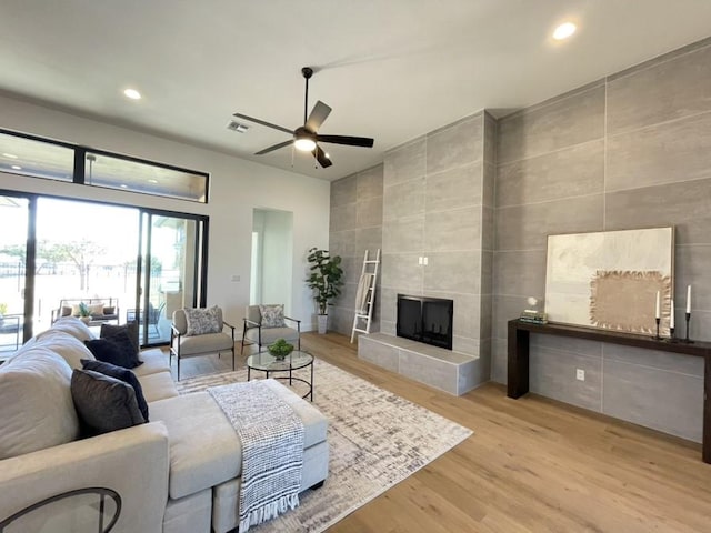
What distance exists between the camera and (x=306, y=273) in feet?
22.0

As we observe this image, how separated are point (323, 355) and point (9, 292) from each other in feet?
14.0

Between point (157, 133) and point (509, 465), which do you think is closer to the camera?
point (509, 465)

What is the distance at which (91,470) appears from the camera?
49.6 inches

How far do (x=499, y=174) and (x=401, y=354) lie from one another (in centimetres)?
278

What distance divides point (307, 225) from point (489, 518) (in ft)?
19.1

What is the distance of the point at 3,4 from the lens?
2359mm

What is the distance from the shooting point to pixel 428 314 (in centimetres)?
445

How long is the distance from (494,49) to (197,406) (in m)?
3.85

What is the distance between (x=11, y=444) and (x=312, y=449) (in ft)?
4.65

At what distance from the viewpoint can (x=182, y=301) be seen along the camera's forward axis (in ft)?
17.4

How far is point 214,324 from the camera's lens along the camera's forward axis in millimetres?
4223

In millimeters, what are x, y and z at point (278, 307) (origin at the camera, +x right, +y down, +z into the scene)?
(-1257, 660, 4844)

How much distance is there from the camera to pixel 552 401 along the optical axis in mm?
3381

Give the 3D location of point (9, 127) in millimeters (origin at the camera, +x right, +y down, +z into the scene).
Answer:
(-4352, -1753, 3740)

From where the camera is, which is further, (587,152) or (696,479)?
(587,152)

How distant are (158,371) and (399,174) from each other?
420cm

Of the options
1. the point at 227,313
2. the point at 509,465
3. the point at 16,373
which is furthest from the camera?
the point at 227,313

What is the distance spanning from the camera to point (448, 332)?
4164 millimetres

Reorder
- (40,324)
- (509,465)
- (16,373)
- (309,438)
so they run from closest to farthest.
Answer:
(16,373) < (309,438) < (509,465) < (40,324)

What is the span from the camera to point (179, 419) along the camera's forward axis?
1.86 meters

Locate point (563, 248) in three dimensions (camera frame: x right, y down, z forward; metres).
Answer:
(2.35, -0.21, 3.35)

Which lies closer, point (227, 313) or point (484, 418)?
point (484, 418)
